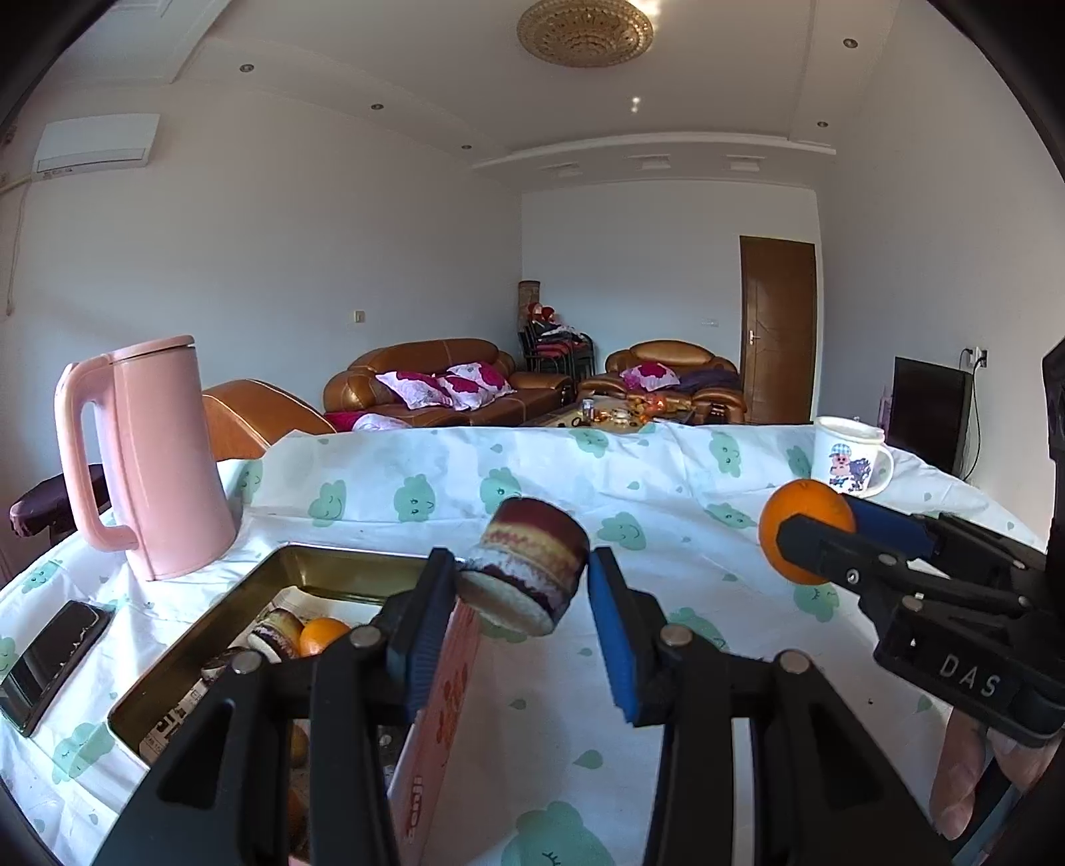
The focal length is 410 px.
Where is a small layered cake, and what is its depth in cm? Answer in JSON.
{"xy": [526, 567], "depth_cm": 10.5}
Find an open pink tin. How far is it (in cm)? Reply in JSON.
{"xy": [320, 587], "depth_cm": 27.1}
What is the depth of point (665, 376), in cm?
350.5
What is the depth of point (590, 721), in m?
0.17
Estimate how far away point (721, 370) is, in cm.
352.5
